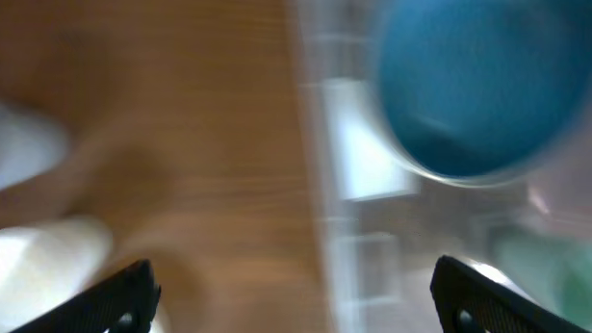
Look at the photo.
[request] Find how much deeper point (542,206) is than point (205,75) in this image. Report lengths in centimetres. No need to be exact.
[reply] 5
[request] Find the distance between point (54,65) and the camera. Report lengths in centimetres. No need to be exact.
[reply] 29
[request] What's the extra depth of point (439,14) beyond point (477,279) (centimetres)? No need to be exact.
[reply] 22
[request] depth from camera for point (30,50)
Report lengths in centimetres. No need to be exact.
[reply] 28
